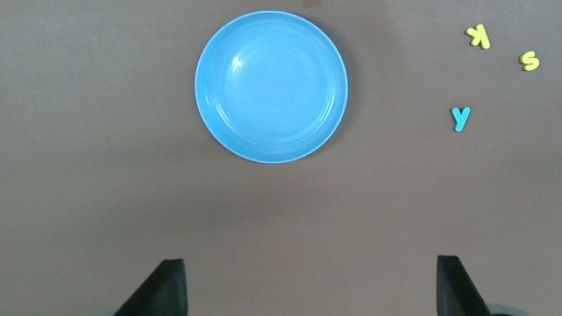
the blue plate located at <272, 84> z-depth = 56.6 centimetres
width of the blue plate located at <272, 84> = 19.7 centimetres
